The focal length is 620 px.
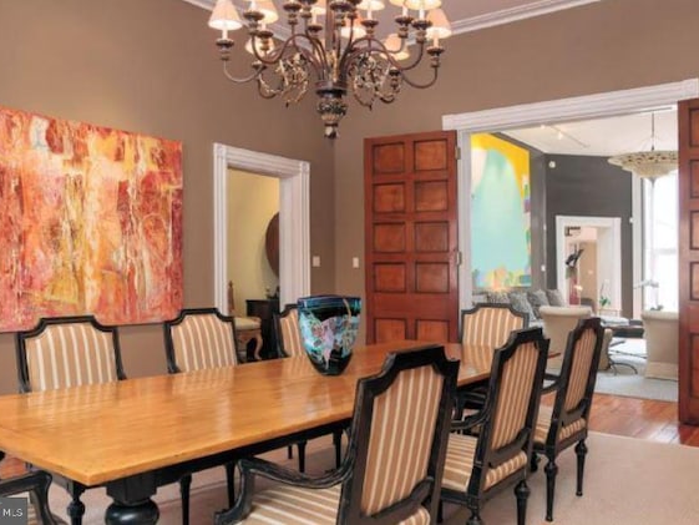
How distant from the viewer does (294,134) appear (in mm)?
5931

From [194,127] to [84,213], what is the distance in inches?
48.9

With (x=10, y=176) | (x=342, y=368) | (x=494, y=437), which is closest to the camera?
(x=494, y=437)

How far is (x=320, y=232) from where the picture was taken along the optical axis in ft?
20.5

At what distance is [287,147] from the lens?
584 centimetres

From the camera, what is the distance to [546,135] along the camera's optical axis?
970cm

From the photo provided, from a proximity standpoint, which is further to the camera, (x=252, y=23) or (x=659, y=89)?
(x=659, y=89)

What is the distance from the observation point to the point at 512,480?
2.43m

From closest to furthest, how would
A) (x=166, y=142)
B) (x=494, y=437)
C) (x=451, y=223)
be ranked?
(x=494, y=437) → (x=166, y=142) → (x=451, y=223)

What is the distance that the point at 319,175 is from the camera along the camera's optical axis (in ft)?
20.4

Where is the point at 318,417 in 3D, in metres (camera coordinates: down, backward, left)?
(0.48, -1.95, 0.10)

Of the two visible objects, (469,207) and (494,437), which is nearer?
(494,437)

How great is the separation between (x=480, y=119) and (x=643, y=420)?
2.76 meters

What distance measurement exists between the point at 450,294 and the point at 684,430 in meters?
2.04

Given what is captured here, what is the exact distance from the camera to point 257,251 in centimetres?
765

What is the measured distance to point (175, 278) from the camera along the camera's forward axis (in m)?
4.66

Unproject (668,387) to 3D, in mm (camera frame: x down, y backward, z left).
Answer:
(1171, -5884, -2997)

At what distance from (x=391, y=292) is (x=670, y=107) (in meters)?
2.71

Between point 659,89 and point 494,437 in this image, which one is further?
point 659,89

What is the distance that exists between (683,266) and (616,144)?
6.63 metres

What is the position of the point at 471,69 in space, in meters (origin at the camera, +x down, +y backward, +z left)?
(-1.71, -5.52, -1.08)

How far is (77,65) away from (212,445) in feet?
11.0

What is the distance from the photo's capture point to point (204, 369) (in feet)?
9.47
